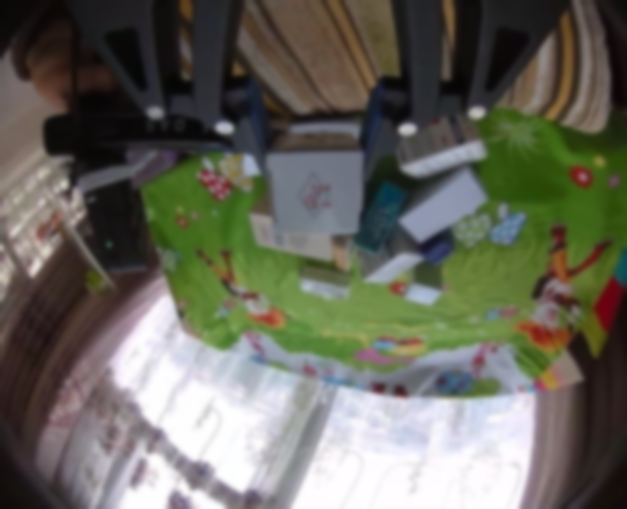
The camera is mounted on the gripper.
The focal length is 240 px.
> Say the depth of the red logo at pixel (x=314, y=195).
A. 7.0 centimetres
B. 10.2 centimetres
B
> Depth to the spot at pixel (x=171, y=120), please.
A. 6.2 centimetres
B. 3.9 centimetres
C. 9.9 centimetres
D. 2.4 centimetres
C
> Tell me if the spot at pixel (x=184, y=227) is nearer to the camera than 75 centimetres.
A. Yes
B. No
A
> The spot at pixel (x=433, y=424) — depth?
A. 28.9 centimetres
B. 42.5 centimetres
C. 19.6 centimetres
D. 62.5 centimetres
B
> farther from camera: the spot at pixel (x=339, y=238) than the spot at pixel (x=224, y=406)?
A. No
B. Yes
A
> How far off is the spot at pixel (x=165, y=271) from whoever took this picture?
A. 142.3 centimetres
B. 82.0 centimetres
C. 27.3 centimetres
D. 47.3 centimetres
D
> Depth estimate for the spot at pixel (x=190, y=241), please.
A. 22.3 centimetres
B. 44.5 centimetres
B
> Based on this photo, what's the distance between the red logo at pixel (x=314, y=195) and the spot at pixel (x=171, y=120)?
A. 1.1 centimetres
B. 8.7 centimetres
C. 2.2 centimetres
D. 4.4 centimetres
B
